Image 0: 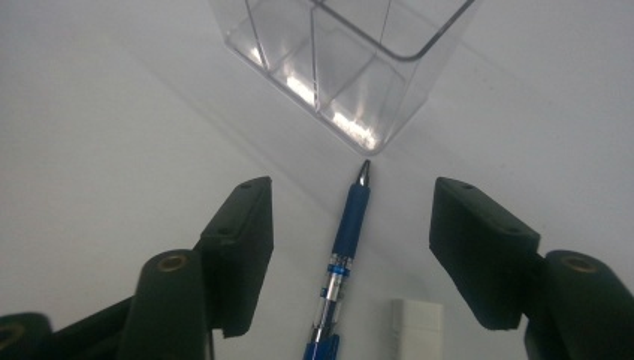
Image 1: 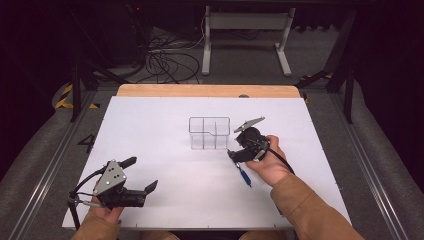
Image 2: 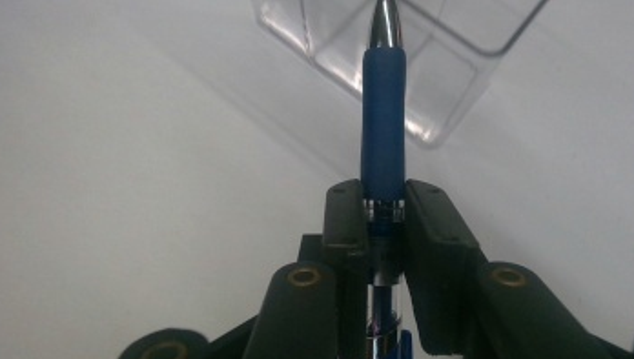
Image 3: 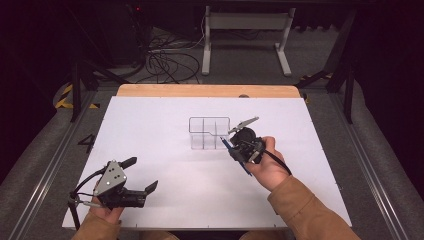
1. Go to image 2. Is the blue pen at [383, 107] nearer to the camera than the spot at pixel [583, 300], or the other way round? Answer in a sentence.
It's the blue pen at [383, 107].
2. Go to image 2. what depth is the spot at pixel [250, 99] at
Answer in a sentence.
That's 216 mm.
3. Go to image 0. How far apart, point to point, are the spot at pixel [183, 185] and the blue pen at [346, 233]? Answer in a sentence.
The distance is about 96 mm.
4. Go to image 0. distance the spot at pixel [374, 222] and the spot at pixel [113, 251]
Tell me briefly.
roughly 142 mm
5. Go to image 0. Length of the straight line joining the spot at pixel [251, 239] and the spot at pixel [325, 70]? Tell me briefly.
Looks like 97 mm.
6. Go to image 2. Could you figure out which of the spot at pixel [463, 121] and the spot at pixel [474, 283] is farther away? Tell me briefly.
The spot at pixel [463, 121], I'd say.
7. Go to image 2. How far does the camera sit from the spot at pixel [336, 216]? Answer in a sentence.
It's about 78 mm away.
